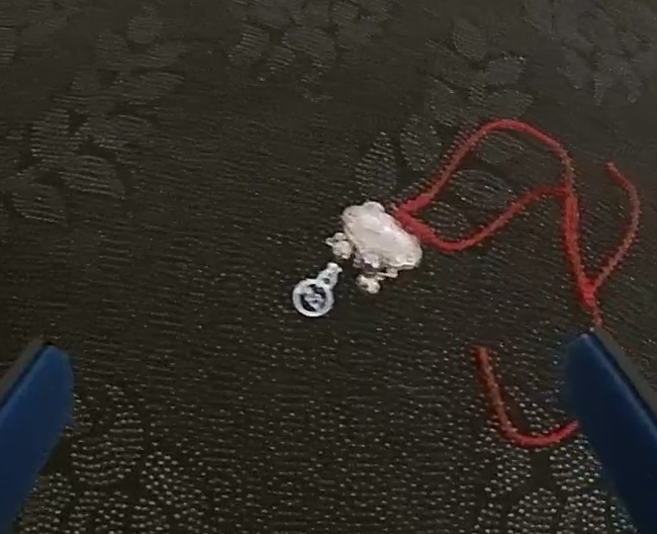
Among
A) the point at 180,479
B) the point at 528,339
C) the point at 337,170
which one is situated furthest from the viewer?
the point at 337,170

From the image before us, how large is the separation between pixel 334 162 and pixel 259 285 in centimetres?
6.2

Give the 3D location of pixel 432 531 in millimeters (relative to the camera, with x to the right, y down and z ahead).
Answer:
(34, 90, 188)

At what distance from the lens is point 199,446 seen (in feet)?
0.64

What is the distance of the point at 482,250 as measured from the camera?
0.23m

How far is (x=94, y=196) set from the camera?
23.3 centimetres

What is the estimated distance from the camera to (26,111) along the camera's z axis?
0.820 ft

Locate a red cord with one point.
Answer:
[570,223]

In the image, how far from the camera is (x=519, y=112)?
0.27 m

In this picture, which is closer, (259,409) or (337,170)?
(259,409)

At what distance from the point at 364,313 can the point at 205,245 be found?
0.214 feet

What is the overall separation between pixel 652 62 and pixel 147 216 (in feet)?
0.90

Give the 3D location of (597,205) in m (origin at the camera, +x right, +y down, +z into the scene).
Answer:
(0.117, -0.024, 0.246)

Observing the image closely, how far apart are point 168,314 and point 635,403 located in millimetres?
166

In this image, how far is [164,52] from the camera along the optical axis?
0.27 meters

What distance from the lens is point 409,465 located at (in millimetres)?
197

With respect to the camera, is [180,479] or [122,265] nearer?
[180,479]

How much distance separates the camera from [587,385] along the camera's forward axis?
0.342 ft
